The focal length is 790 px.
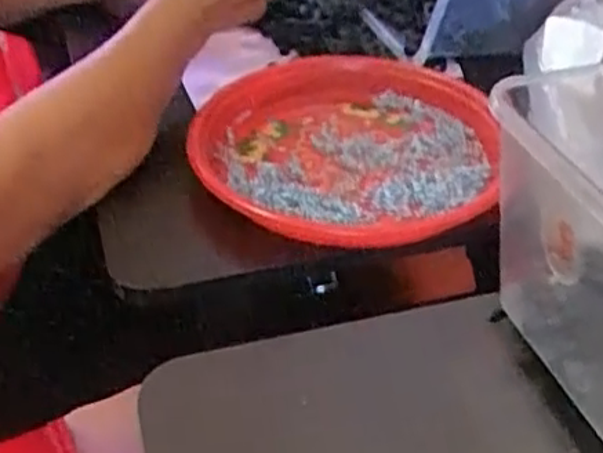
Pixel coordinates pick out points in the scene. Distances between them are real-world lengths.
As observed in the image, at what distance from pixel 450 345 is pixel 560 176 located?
0.130m

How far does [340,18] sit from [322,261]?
406 millimetres

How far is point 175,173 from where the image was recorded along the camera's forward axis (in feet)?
1.822

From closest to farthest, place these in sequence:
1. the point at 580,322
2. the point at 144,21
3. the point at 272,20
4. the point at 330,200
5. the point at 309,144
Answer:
the point at 580,322
the point at 330,200
the point at 309,144
the point at 144,21
the point at 272,20

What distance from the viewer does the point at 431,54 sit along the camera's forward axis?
2.361 feet

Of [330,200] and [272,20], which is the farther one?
[272,20]

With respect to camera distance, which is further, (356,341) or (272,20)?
(272,20)

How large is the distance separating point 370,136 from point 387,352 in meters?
0.244

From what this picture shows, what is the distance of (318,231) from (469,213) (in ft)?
0.338

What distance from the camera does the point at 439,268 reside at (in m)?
0.572

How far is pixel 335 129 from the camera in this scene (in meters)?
0.659

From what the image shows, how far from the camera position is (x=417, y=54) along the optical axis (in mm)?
710

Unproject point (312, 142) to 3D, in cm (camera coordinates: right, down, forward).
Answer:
(0.9, -6.7, 63.3)

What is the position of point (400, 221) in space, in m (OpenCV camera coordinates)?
(0.070, -0.003, 0.557)

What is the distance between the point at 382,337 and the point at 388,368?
18 mm

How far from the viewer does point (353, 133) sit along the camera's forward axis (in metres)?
0.655

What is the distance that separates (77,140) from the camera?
2.085 feet

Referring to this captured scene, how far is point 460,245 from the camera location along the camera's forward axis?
554 mm

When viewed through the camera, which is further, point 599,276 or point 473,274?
point 473,274

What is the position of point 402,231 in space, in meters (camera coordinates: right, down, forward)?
(0.070, 0.003, 0.548)

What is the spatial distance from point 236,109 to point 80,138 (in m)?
0.131

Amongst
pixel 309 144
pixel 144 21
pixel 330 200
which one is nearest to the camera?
pixel 330 200

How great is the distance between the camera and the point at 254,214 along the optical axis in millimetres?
543
